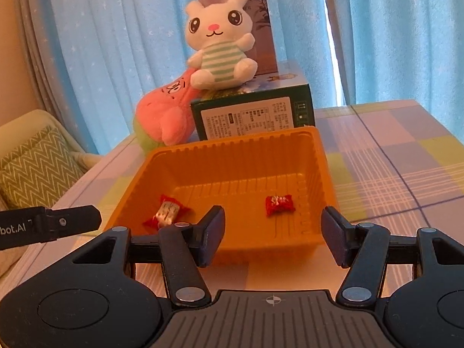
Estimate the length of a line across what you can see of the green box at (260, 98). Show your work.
Real size ≈ 19.9 cm
Edge pixels: (191, 108), (310, 91)
Apparent size = √((310 - 191)² + (108 - 91)²) = 120 px
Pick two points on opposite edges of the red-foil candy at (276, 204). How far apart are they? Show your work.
Real size ≈ 3.5 cm
Edge pixels: (266, 207), (292, 201)
Apparent size = √((292 - 266)² + (207 - 201)²) = 27 px
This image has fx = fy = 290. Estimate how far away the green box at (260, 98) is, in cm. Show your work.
Depth = focal length × real size / apparent size = 290 × 19.9 / 120 = 48.1 cm
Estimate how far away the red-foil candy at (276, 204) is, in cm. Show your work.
Depth = focal length × real size / apparent size = 290 × 3.5 / 27 = 37.6 cm
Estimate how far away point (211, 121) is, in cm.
47.2
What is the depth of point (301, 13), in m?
0.628
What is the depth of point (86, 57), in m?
1.011
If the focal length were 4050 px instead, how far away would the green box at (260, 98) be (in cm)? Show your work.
Depth = focal length × real size / apparent size = 4050 × 19.9 / 120 = 671.6 cm
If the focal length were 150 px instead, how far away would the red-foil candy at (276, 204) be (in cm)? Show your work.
Depth = focal length × real size / apparent size = 150 × 3.5 / 27 = 19.4 cm
